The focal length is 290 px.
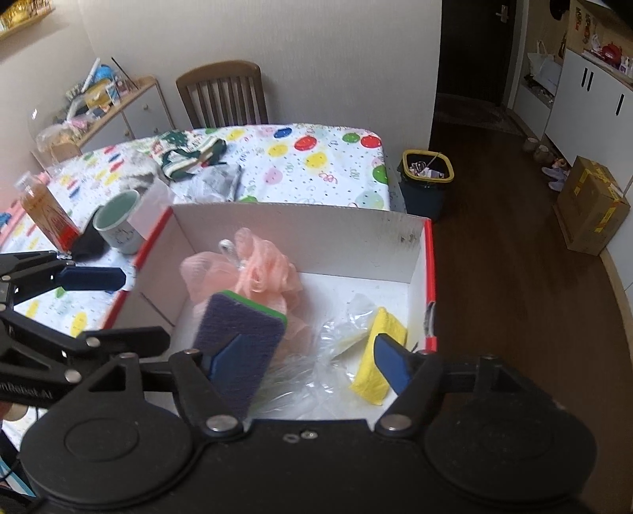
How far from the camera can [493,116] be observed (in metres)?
2.060

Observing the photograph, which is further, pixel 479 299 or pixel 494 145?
pixel 494 145

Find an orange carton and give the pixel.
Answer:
(48, 218)

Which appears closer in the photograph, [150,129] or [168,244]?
[168,244]

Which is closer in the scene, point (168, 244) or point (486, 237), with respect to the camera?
point (168, 244)

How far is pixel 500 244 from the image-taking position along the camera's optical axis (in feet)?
4.137

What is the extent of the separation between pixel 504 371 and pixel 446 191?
1319 mm

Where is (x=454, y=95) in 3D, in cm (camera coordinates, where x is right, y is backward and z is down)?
(141.8, -227.3, -171.8)

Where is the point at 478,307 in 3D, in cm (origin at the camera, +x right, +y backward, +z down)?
(70.4, -108.8, 15.9)

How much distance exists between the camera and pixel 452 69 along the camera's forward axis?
2038mm

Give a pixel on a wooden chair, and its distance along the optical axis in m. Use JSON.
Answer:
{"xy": [222, 95], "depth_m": 1.156}

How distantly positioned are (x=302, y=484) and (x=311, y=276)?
12.49 inches

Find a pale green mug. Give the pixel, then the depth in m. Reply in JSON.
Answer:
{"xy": [119, 223], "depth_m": 0.357}

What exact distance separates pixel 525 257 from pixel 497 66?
2.118 metres

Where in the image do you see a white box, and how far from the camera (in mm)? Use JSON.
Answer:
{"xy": [301, 233], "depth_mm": 307}

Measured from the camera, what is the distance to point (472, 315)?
3.524ft

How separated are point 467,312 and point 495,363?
1169mm

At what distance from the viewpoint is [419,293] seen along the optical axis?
24.9cm

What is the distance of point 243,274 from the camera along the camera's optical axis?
0.885 ft

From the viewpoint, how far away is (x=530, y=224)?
1.322 m

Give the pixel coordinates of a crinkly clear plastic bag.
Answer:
(336, 336)

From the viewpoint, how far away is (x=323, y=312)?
0.328 metres

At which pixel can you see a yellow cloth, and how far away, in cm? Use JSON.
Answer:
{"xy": [369, 375], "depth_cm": 25.3}
